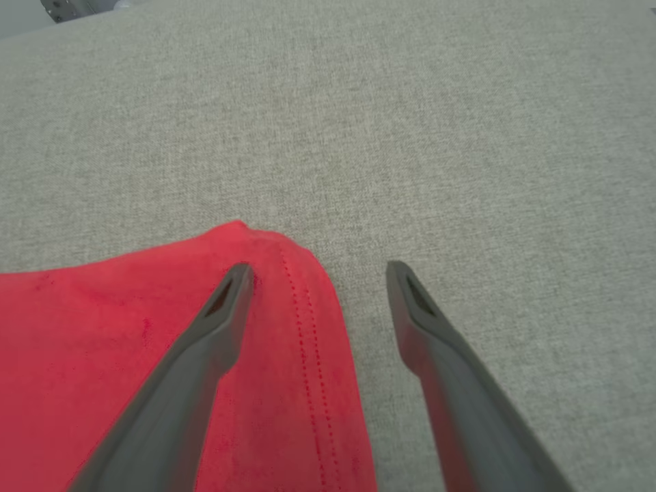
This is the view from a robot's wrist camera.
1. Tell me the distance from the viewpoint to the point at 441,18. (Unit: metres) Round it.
Approx. 0.18 metres.
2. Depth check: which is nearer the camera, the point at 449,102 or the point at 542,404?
The point at 542,404.
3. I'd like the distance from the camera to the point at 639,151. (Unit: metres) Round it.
Approx. 0.16 metres.
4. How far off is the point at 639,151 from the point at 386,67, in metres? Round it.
Approx. 0.12 metres.
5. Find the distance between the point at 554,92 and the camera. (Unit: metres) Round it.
Approx. 0.17 metres.
